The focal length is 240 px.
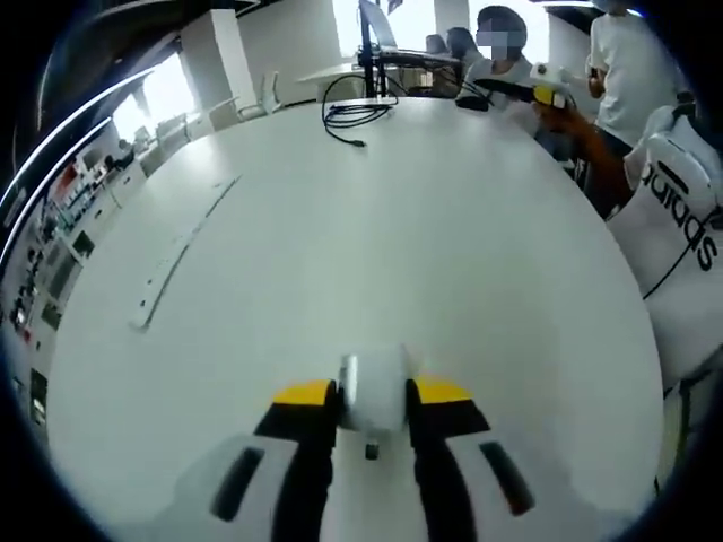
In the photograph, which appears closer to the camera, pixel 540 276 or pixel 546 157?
pixel 540 276

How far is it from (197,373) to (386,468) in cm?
16.3

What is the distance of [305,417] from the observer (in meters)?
0.076

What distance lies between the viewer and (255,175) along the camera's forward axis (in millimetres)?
336

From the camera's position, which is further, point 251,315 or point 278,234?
point 278,234

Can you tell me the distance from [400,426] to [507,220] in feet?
0.728

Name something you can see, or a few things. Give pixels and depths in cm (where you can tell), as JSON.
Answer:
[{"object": "white charger adapter", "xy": [373, 388], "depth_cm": 10.0}, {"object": "white table", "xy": [373, 237], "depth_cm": 21.8}, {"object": "black Type-C cable", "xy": [353, 113]}, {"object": "thin white strip", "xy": [181, 254], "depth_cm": 24.3}]

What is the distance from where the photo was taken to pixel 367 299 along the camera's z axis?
17.9 cm

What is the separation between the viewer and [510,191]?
0.248 m

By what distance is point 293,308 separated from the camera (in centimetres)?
18.0

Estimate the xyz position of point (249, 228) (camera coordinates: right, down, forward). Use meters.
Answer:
(-0.136, -0.049, 0.249)

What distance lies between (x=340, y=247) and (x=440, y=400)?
0.520ft

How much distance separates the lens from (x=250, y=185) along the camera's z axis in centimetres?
31.6

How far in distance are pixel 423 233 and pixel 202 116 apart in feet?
10.525

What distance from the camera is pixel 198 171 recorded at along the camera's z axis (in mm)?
424

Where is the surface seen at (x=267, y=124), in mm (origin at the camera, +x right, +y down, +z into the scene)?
(-286, -420, 550)

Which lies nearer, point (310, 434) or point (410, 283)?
point (310, 434)

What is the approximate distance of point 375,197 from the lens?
25.6 centimetres
